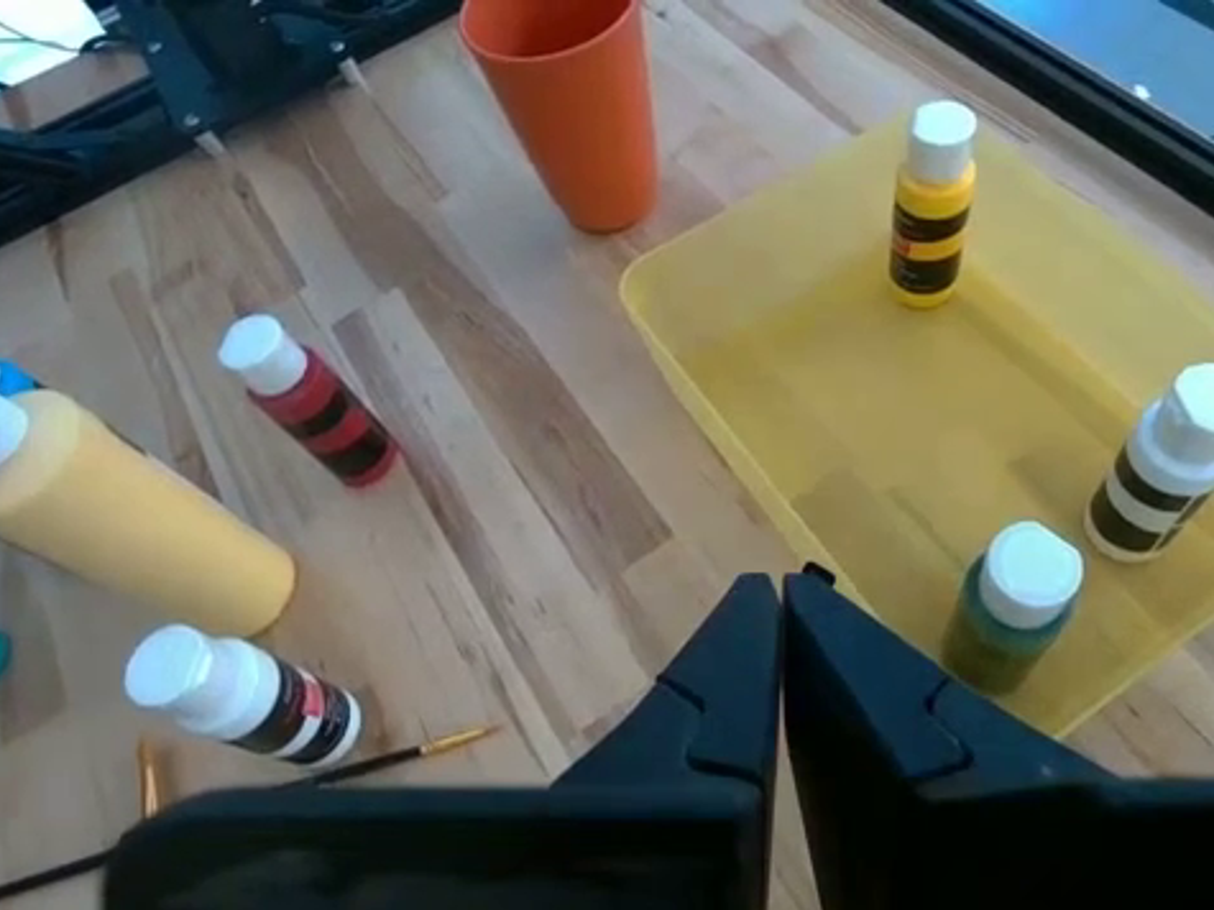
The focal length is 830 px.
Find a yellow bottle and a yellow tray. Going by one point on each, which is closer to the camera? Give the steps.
Yellow bottle: at (42, 476), depth: about 26.7 cm
Yellow tray: at (911, 425), depth: about 38.6 cm
Depths: 26.7 < 38.6
Closer to the camera: yellow bottle
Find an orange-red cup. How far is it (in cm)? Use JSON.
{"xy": [535, 62], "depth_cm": 36.0}
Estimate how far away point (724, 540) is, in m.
0.371
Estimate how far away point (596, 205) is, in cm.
44.9
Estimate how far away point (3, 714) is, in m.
0.377
